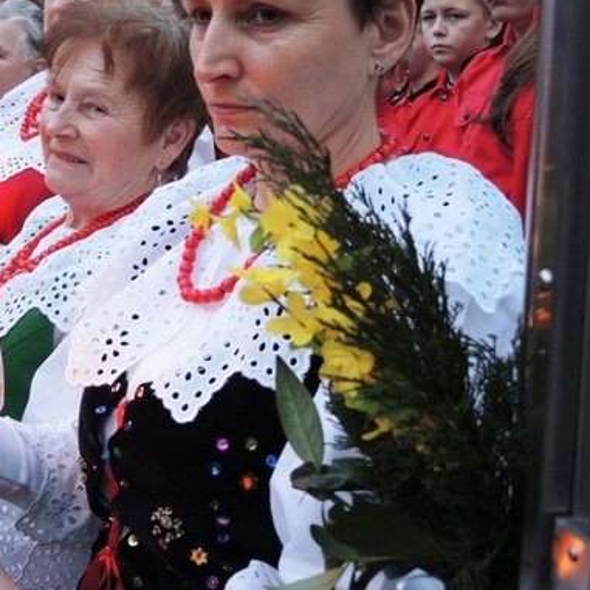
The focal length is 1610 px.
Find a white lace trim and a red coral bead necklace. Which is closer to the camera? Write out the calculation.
White lace trim: pixel (242, 325), depth ≈ 124.9 cm
Red coral bead necklace: pixel (33, 260), depth ≈ 179.7 cm
Depths: 124.9 < 179.7
Closer: white lace trim
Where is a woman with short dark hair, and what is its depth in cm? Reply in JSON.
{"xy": [181, 318], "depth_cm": 134.0}
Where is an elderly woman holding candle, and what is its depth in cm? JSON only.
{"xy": [81, 228], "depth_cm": 181.6}
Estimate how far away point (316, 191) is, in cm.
96.4
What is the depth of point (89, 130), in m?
1.758
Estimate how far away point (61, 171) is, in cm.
178.9
